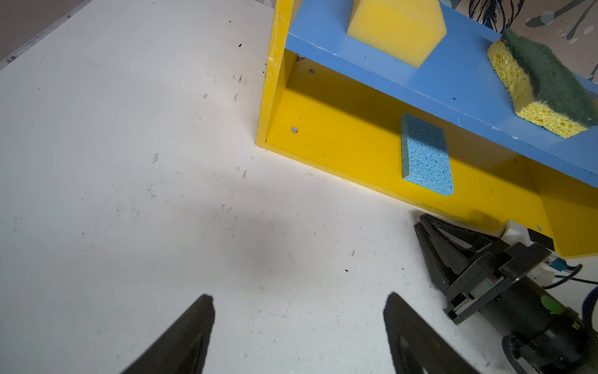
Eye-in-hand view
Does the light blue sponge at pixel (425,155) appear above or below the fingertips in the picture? In the picture, the light blue sponge at pixel (425,155) is above the fingertips.
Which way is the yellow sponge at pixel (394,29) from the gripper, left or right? right
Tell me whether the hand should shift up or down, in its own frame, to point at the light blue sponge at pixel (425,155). It's down.
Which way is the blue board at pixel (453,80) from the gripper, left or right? right
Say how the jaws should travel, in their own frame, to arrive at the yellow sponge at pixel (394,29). Move the gripper 7.7 cm right, 11.5 cm up and 13.9 cm forward.
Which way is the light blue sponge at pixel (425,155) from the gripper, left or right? right
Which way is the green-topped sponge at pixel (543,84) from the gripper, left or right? right
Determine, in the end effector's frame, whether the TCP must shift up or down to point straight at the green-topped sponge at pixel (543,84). Go up.
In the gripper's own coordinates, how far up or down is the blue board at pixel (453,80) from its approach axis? Go 7.9 cm up.
